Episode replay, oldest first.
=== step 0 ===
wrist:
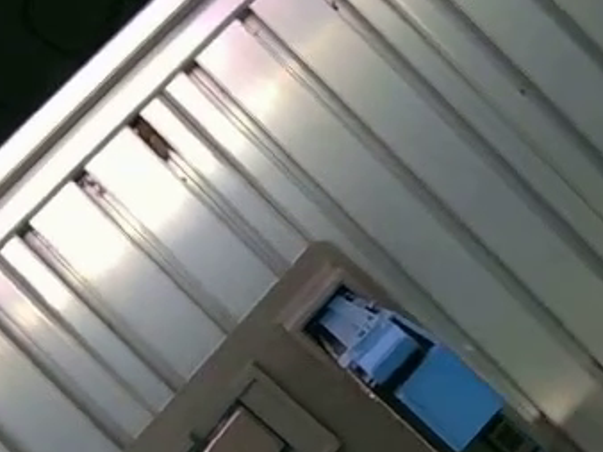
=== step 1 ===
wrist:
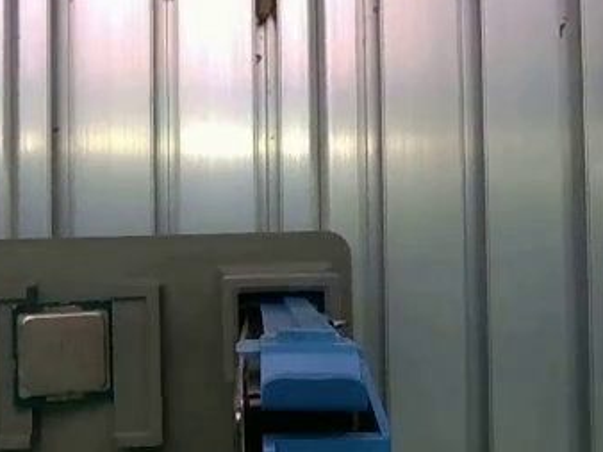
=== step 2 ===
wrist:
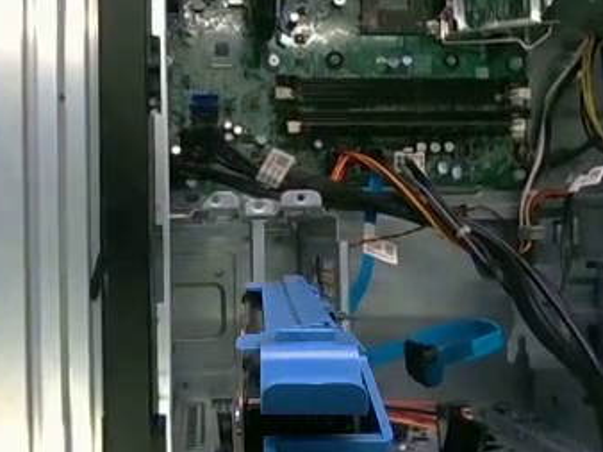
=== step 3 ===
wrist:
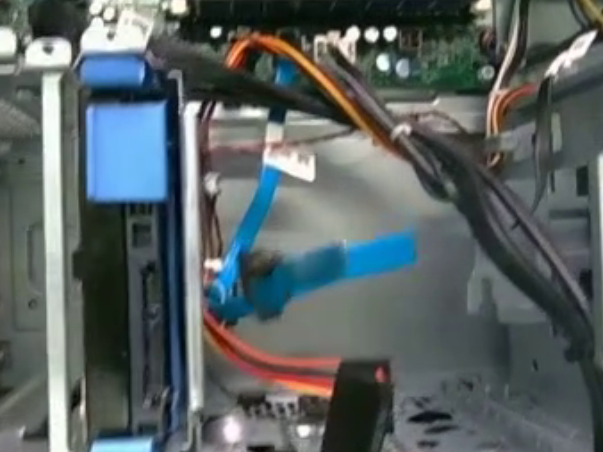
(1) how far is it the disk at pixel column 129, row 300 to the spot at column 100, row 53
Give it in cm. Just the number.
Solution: 7
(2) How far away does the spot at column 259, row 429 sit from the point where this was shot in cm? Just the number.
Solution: 29
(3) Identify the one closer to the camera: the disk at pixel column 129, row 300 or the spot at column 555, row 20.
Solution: disk at pixel column 129, row 300
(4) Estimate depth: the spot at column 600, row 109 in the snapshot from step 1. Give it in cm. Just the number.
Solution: 29
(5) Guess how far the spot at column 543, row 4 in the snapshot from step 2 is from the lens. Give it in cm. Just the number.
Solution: 44
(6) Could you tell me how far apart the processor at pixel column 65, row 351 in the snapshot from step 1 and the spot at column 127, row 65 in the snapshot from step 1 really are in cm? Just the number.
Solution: 11
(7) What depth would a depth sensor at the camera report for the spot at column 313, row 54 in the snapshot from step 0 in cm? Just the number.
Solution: 37
